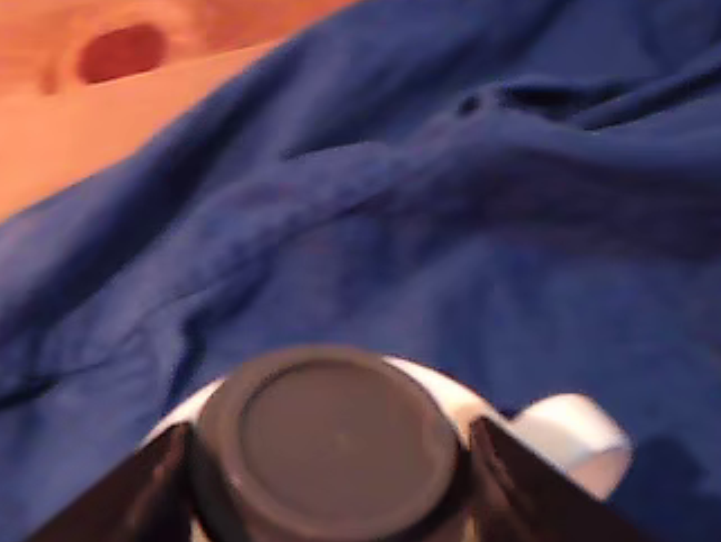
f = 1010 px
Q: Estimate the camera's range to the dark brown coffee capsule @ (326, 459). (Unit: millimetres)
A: 124
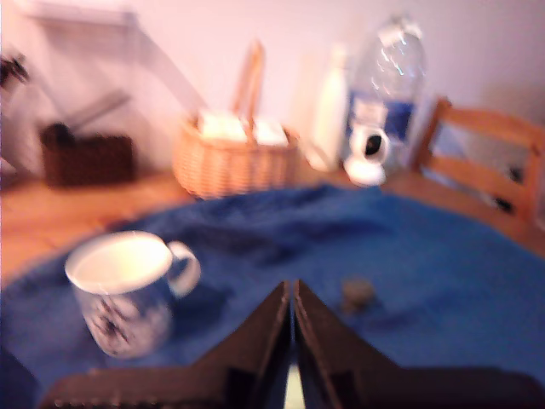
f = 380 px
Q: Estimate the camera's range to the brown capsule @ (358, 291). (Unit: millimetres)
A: 406
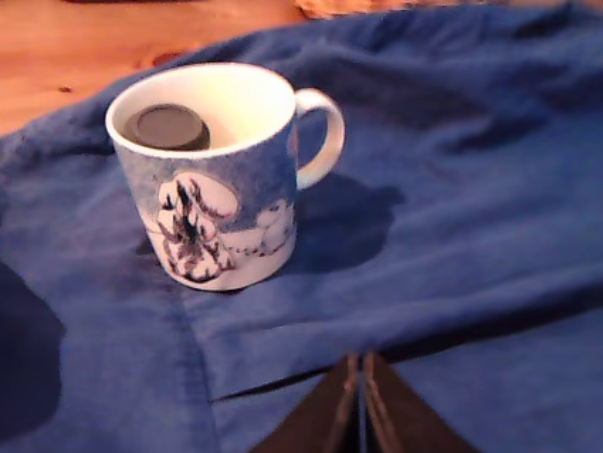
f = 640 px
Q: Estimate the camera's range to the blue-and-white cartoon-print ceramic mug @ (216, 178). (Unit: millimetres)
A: 265
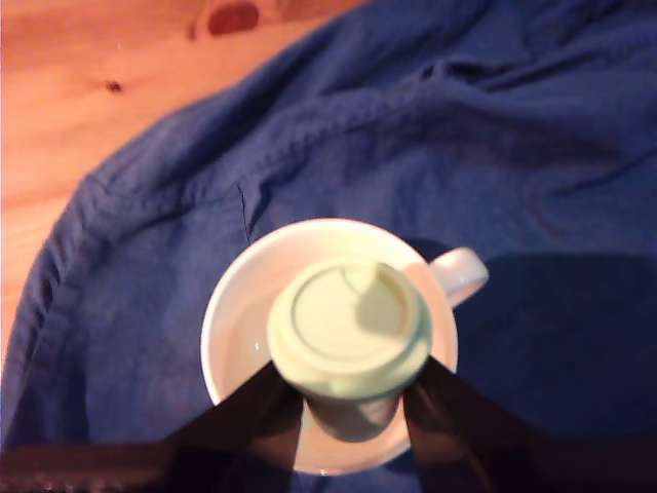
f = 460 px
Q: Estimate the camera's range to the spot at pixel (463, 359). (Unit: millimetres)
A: 233
